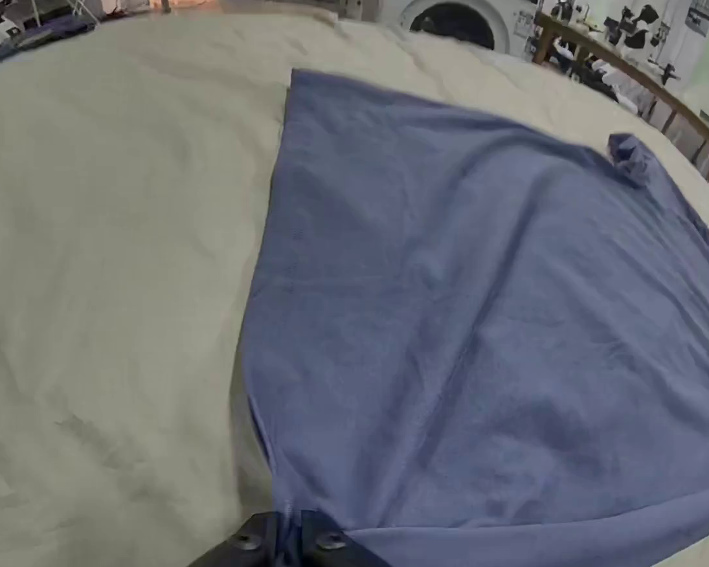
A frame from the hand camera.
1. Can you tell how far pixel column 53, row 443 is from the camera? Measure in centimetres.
11.4
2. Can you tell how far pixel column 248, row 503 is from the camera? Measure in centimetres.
12.9
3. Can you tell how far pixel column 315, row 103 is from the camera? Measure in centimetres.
33.2
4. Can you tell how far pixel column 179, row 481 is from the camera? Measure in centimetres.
12.7
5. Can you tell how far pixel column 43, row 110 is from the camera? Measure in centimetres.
29.1
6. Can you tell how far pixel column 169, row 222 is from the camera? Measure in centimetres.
20.5
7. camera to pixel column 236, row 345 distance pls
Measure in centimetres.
16.7
